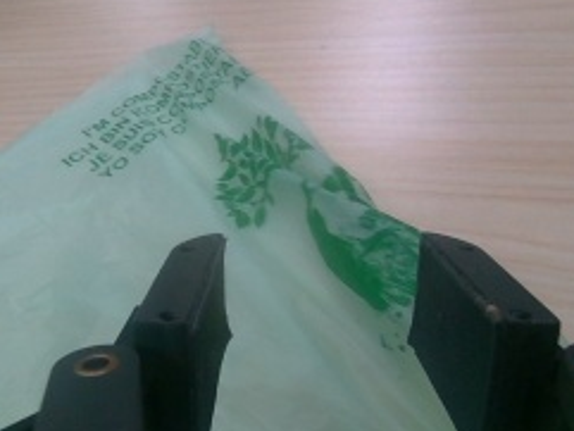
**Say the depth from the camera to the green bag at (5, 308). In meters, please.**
That's 0.203 m.

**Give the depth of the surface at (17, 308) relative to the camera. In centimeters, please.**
The depth is 20.2 cm.

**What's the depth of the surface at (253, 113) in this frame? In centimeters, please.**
Looks like 25.4 cm.

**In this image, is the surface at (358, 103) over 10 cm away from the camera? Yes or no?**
yes

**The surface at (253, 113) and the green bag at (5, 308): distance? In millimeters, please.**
140 mm

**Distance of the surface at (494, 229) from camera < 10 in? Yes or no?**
yes

